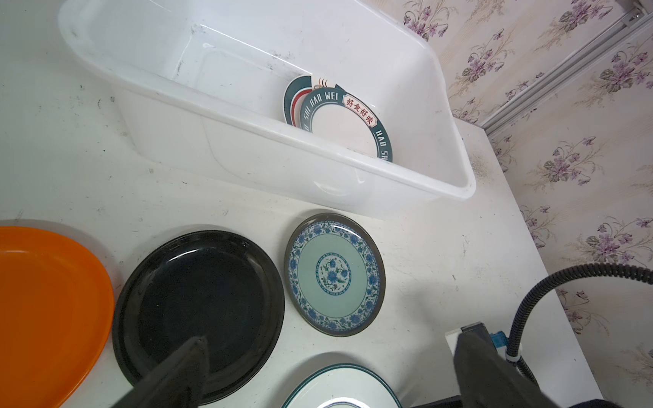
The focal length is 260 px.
Work out how far the black plate at 199,294 is from pixel 570,77.
Options: 2.673 metres | 1.909 metres | 1.363 metres | 0.974 metres
0.974 metres
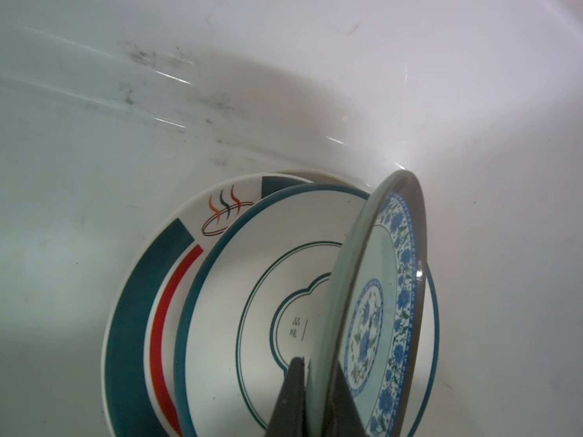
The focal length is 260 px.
Work out how far the red-banded plate at 135,315 is from pixel 526,183.
Options: 0.126 metres | 0.246 metres
0.246 metres
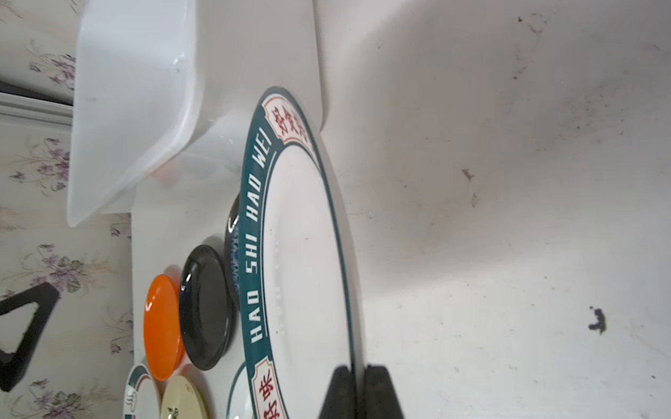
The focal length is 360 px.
Work out how far pixel 14,268 is from pixel 130,222.
Options: 0.335 metres | 0.213 metres
0.213 metres
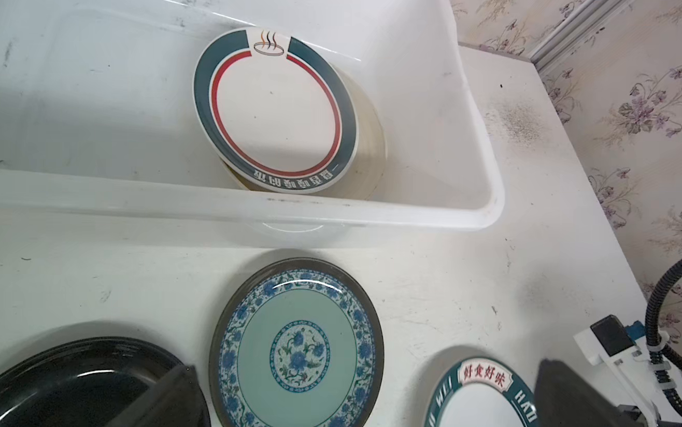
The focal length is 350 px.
Work out how far pixel 27,248 is from pixel 129,31.
Options: 0.520 metres | 0.335 metres | 0.216 metres
0.216 metres
